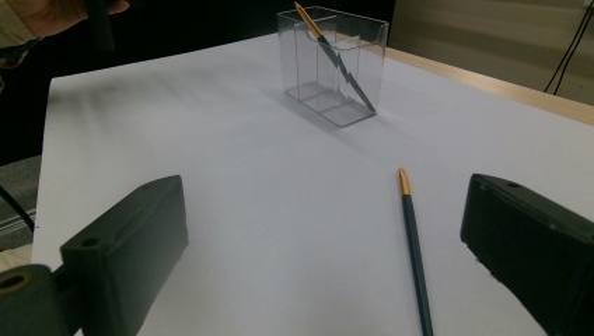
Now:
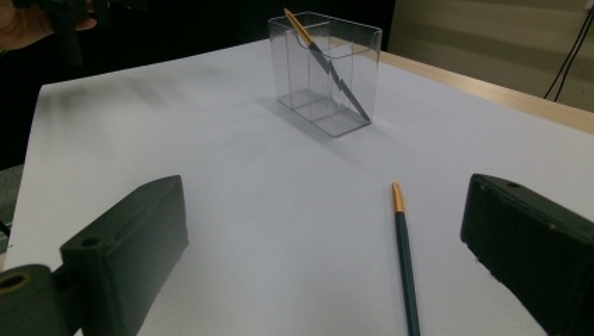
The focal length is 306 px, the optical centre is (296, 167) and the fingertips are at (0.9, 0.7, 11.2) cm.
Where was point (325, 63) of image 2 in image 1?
[333, 56]
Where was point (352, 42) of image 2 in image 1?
[358, 35]
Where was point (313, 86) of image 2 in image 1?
[319, 78]
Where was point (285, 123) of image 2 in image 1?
[292, 115]
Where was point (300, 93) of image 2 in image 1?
[307, 85]
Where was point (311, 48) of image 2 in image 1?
[320, 40]
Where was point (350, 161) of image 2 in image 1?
[357, 151]
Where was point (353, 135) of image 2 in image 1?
[360, 125]
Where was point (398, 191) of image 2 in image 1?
[405, 176]
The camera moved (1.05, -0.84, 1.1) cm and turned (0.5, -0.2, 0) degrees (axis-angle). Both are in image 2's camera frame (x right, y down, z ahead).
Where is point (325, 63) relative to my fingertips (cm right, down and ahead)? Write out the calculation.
Same point in image 1: (333, 56)
Lens distortion: small
Corrected for the turn = (333, 56) rotated by (-0.5, 0.2, 0) degrees = (334, 59)
Disparity in x = 334 - 325 = 9 px, too small to triangulate
Depth by eye ≈ 28.3 cm
Right of the camera = (x - centre x) × depth / focal length = (325 - 296) × 28.3 / 306 = 2.7 cm
Down from the camera = (y - centre y) × depth / focal length = (63 - 167) × 28.3 / 306 = -9.6 cm
Offset = (right, down, depth) - fingertips = (2.7, -9.6, 28.3) - (0.9, 0.7, 11.2) = (1.8, -10.3, 17.1) cm
Would the fingertips close on that exact spot? no
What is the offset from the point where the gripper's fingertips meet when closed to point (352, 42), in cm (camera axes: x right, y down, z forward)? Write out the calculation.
Same point in image 1: (358, 35)
Lens distortion: small
Corrected for the turn = (358, 35) rotated by (-0.5, 0.2, 0) degrees = (359, 38)
Disparity in x = 359 - 352 = 7 px, too small to triangulate
Depth by eye ≈ 32.2 cm
Right of the camera = (x - centre x) × depth / focal length = (352 - 296) × 32.2 / 306 = 5.9 cm
Down from the camera = (y - centre y) × depth / focal length = (42 - 167) × 32.2 / 306 = -13.2 cm
Offset = (right, down, depth) - fingertips = (5.9, -13.2, 32.2) - (0.9, 0.7, 11.2) = (5.0, -13.9, 21.0) cm
Would the fingertips close on that exact spot? no
